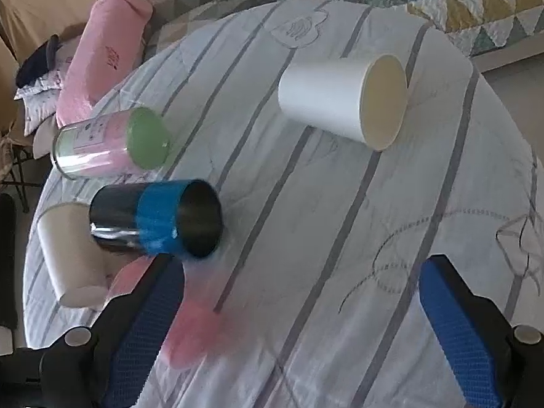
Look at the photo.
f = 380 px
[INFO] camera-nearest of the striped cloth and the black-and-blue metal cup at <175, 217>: striped cloth
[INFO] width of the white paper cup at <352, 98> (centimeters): 6
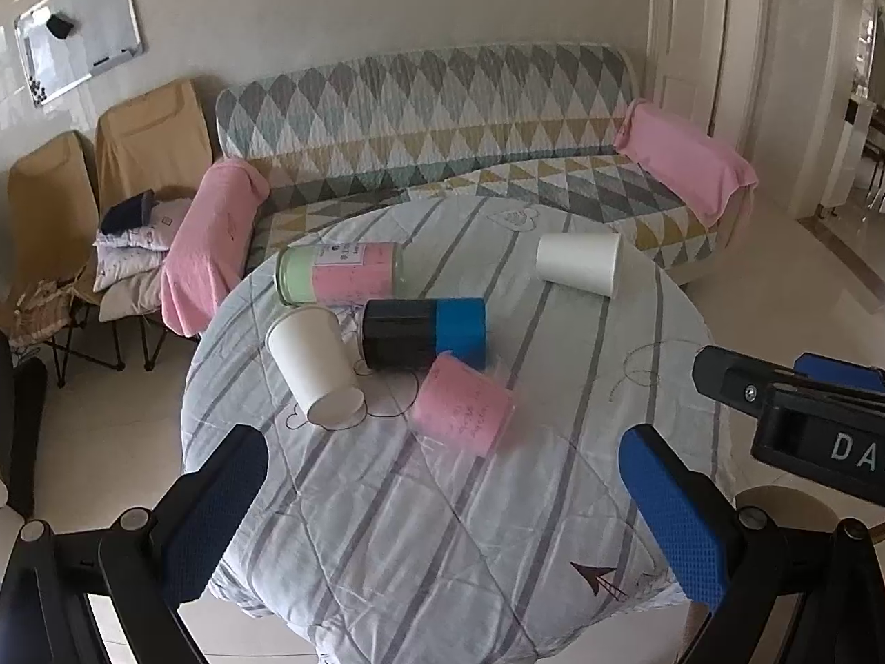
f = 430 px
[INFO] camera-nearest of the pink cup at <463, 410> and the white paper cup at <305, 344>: pink cup
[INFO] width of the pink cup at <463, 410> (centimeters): 7
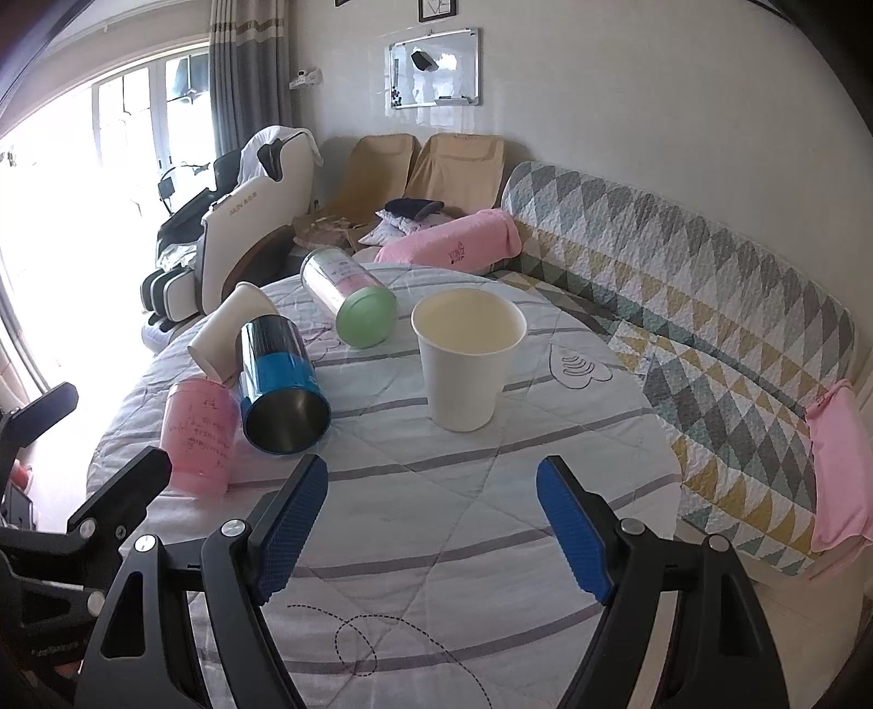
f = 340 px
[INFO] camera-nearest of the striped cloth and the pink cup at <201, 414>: striped cloth
